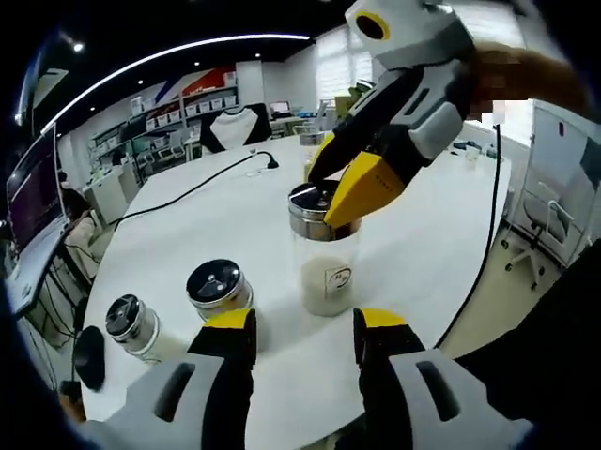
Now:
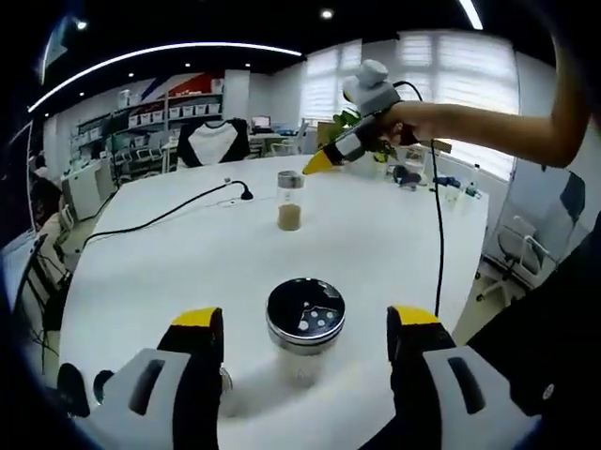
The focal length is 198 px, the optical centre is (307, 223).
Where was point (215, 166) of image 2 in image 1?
[239, 148]
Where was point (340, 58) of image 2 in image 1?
[349, 37]
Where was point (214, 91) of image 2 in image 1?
[228, 84]
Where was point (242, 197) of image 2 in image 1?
[268, 166]
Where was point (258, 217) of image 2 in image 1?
[285, 183]
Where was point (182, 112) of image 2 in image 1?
[199, 108]
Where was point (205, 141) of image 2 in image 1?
[226, 127]
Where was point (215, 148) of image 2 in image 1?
[237, 133]
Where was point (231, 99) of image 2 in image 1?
[246, 90]
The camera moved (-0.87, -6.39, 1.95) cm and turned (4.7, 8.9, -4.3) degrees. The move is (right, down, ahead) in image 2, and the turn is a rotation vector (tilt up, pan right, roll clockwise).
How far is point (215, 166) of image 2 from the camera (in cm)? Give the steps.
Same point in image 1: (239, 148)
Lens distortion: too large to triangulate
Estimated depth ≈ 95.7 cm
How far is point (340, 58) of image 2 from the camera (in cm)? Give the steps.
Same point in image 1: (349, 37)
Lens distortion: too large to triangulate
Estimated depth ≈ 260.2 cm
